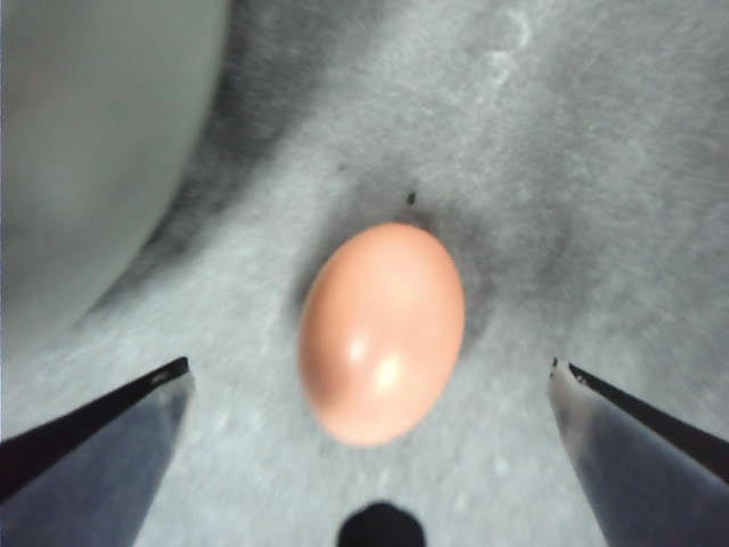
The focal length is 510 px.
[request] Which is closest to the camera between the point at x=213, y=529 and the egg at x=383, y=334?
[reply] The egg at x=383, y=334
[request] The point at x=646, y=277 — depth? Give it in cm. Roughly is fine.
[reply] 15cm
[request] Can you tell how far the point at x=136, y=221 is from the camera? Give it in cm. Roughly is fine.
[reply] 14cm
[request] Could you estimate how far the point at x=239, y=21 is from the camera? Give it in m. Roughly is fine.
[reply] 0.17m
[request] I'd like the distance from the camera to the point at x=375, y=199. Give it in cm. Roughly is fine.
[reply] 16cm
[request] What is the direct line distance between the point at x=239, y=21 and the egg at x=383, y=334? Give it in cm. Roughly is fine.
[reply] 11cm
